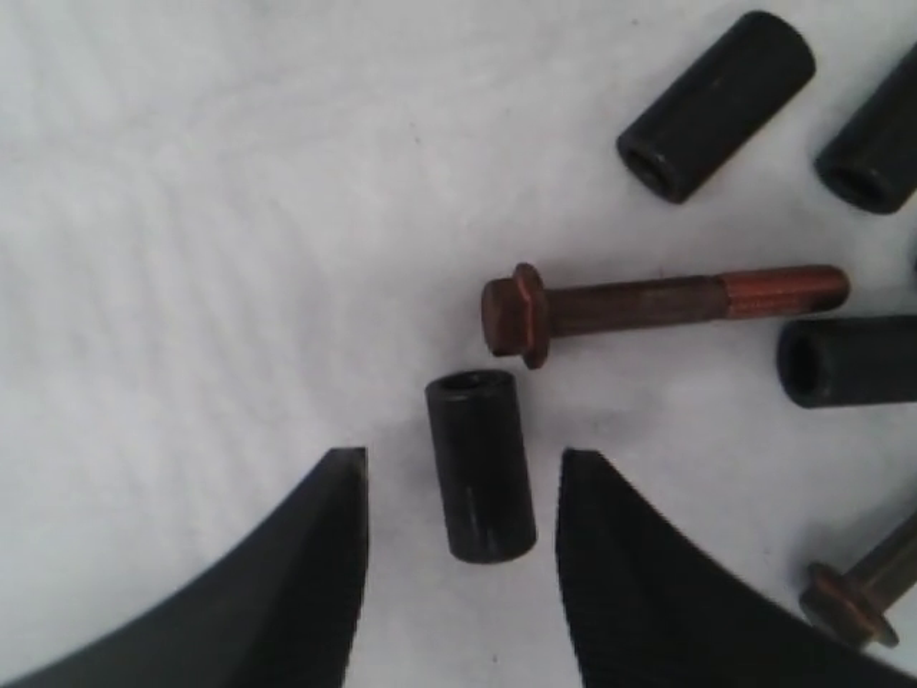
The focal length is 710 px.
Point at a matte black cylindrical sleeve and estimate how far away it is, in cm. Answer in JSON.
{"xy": [760, 65], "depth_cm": 11.5}
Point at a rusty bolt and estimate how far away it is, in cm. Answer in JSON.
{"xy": [523, 314], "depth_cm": 12.3}
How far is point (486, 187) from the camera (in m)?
0.140
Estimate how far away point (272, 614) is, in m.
0.070
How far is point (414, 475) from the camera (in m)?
0.146
